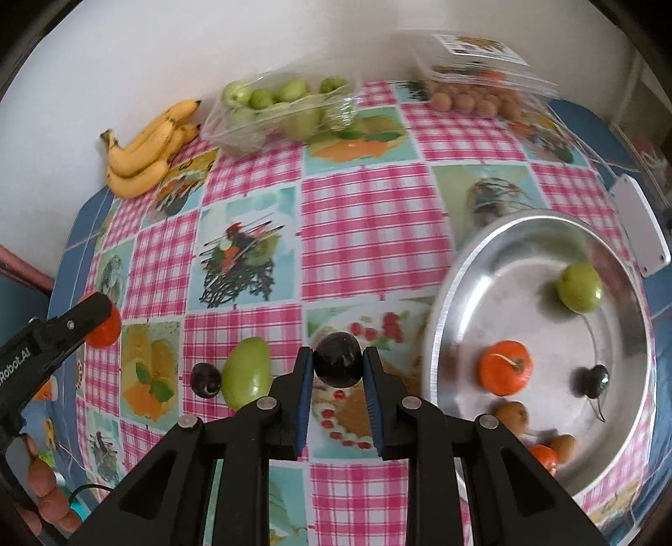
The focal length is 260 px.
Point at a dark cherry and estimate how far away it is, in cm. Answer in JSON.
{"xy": [337, 357], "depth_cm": 11.4}
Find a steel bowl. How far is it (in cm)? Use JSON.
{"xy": [498, 290], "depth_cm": 17.0}
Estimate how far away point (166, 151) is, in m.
0.30
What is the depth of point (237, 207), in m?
0.25
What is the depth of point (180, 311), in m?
0.23
